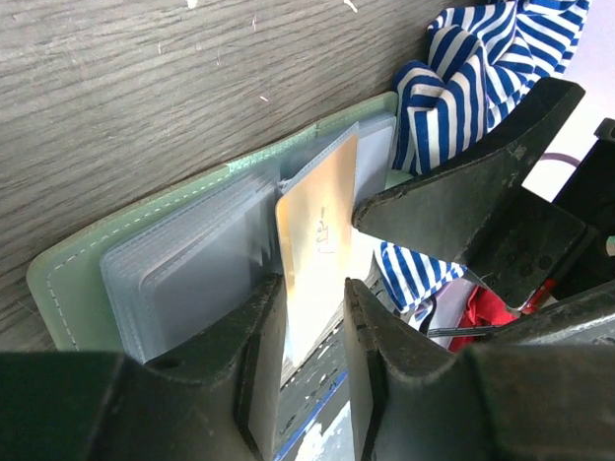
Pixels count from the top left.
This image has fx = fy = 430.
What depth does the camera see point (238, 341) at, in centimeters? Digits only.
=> 8.8
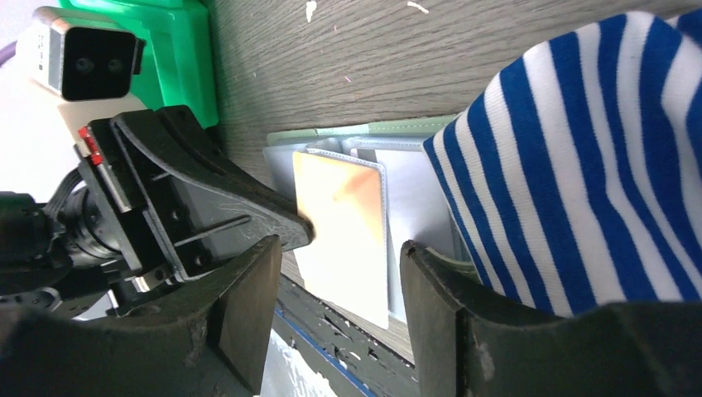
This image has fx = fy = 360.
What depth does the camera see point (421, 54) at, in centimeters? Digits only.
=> 12.2
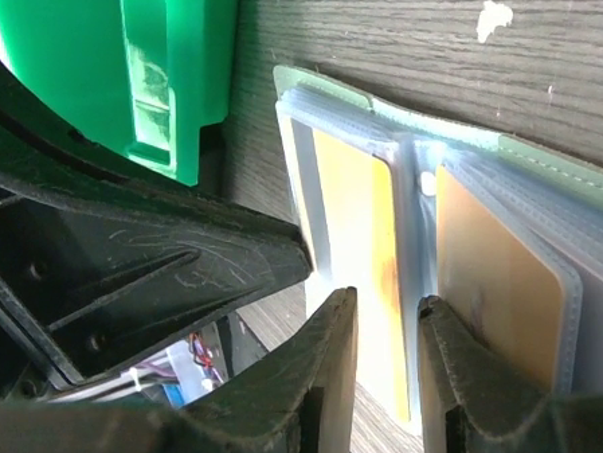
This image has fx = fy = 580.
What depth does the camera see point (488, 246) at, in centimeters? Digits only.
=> 10.9
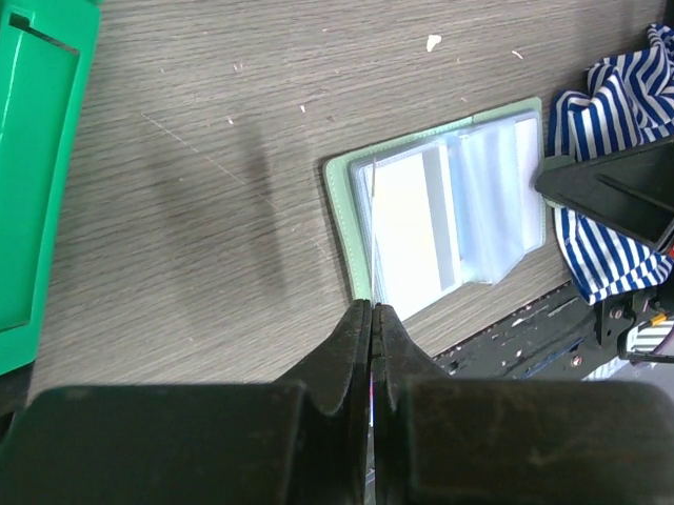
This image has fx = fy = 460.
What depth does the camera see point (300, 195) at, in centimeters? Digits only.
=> 22.5
